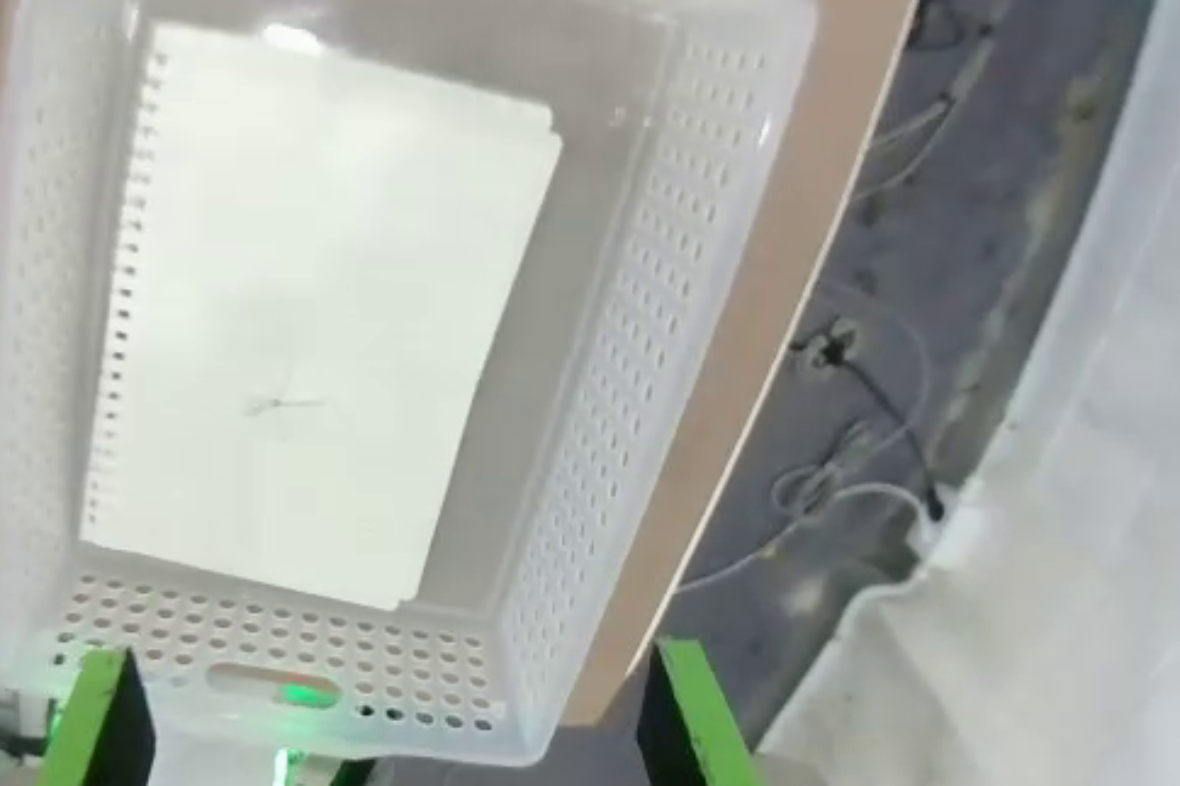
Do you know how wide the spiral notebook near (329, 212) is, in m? Just about 0.143 metres.
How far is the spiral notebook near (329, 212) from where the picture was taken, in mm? Depth: 299 millimetres.
